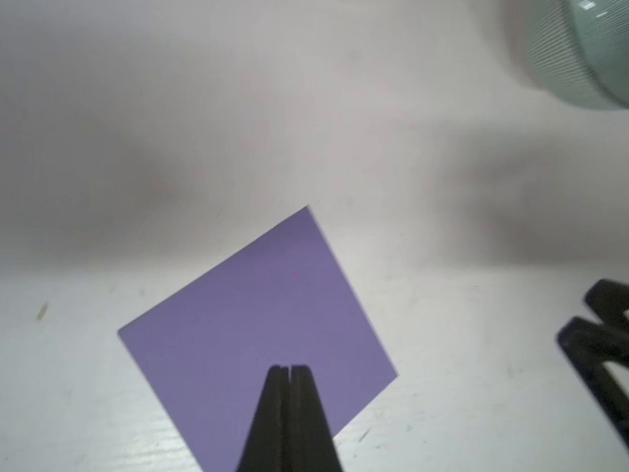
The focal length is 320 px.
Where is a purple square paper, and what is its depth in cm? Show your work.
Location: (273, 309)
Edge pixels: (169, 414), (356, 298)
Size in pixels = sqrt((356 - 169)^2 + (414 - 298)^2) = 220 px
Physical size: about 12.0 cm
Distance = focal length * physical size / size in pixels = 320 * 12.0 / 220 = 17.5 cm
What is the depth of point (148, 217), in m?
0.171
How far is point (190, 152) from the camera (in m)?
0.180
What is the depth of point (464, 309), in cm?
22.8
